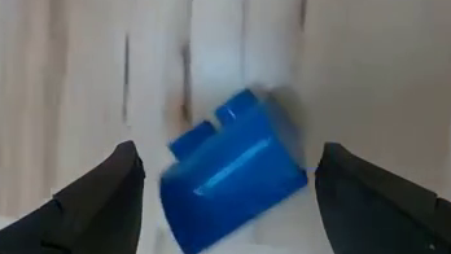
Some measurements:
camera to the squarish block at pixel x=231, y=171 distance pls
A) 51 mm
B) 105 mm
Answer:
B
